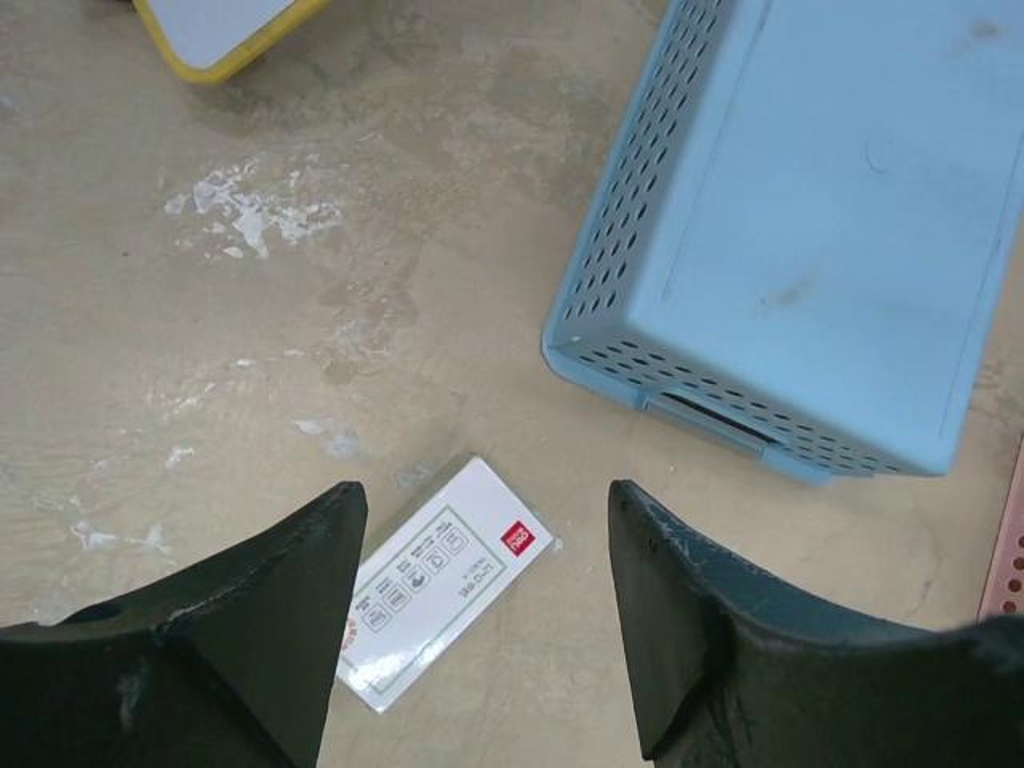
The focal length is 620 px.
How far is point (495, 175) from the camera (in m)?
0.331
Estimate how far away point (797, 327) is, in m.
0.279
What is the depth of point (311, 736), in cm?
10.6
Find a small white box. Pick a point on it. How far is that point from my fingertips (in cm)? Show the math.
Where the fingertips would meet: pixel (485, 494), depth ≈ 14.8 cm
Small white box: pixel (474, 536), depth ≈ 28.6 cm
Forward = object depth − fingertip depth = 28.6 − 14.8 = 13.8 cm
Right of the fingertips ≈ -1.3 cm
Down from the fingertips ≈ 4.3 cm
Distance = √(forward² + right² + down²) = √(13.8² + (-1.3)² + 4.3²) = 14.5 cm
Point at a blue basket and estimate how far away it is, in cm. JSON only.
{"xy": [784, 279], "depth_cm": 27.8}
